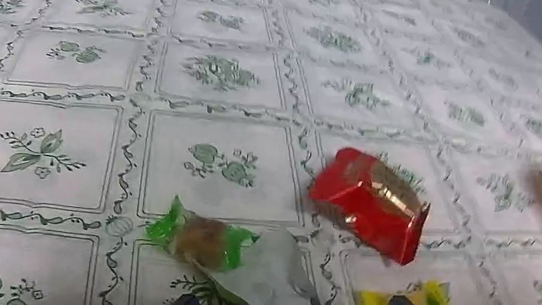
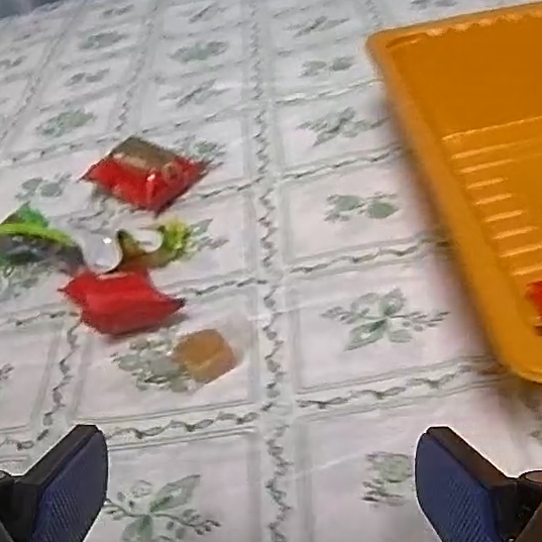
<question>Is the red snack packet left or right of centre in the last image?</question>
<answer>left</answer>
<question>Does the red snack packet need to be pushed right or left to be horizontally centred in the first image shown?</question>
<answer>left</answer>
